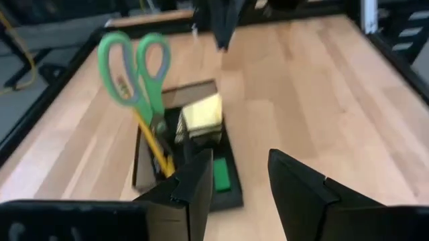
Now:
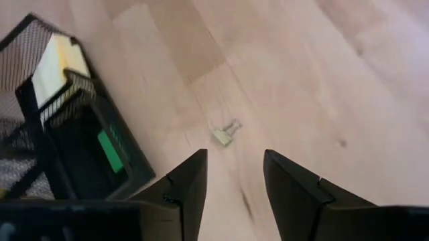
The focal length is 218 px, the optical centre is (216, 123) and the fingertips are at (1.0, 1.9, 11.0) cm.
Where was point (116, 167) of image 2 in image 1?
[221, 186]
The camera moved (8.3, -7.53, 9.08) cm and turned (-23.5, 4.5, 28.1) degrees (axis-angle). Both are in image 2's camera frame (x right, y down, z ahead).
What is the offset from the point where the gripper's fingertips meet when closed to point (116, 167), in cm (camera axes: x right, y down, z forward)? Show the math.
In image 1: (221, 186)
Lens distortion: small
Corrected for the turn = (221, 186) rotated by (23.5, -4.5, -28.1) degrees = (211, 93)
Shift in x = 211 - 116 = 95 px
Pixels from centre = 211 - 216 = -5 px
Depth = (focal length * move right - pixels from centre * move ahead) / shift = (218 * 8.3 - (-5) * 9.08) / 95 = (1809.4 - (-45.4)) / 95 = 1854.8 / 95 = 19.5 cm
Right of the camera = (x - centre x) * depth / focal length = (116 - 216) * 19.5 / 218 = -8.9 cm
Down from the camera = (y - centre y) * depth / focal length = (167 - 123) * 19.5 / 218 = 3.9 cm
From the fingertips = (right, down, depth) - fingertips = (-8.9, 3.9, 19.5) - (1.0, 1.9, 11.0) = (-9.9, 2.0, 8.5) cm
If I closed now, would that point be between the fingertips? no
